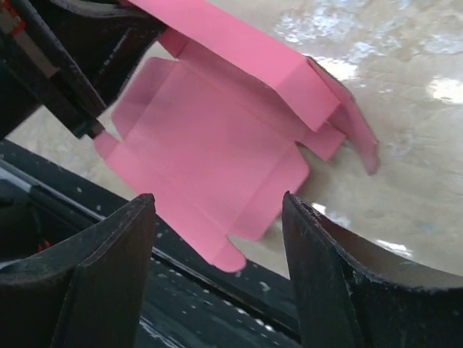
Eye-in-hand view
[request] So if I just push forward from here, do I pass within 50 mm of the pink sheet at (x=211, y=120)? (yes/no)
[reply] no
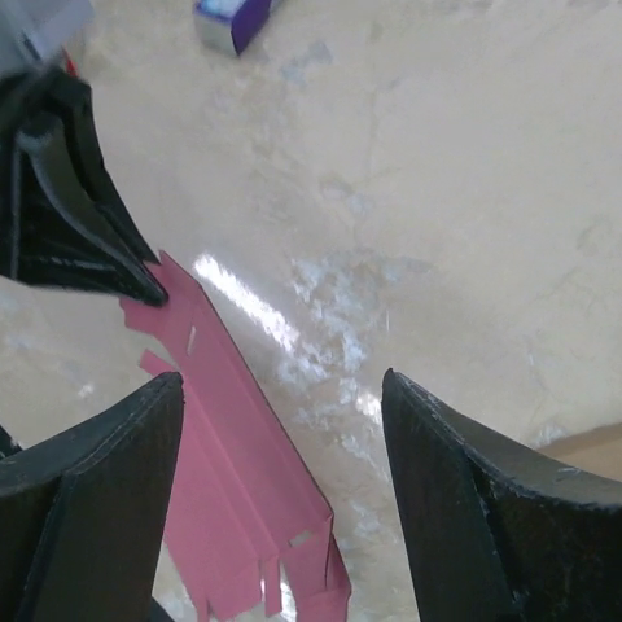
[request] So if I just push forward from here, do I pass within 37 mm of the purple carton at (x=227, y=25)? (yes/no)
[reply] no
